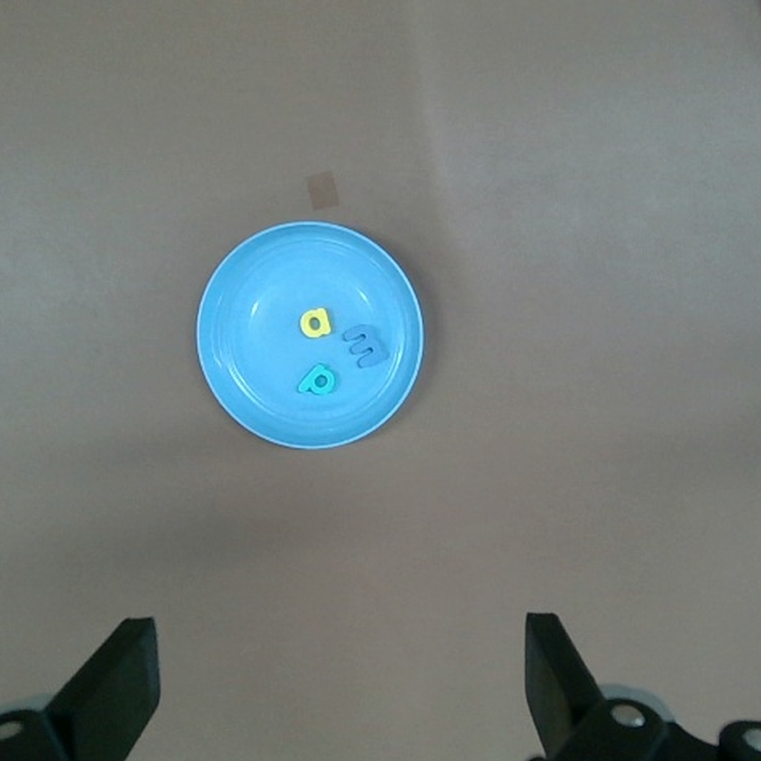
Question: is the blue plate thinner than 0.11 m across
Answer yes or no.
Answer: No.

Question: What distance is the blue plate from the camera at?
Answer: 0.564 m or so.

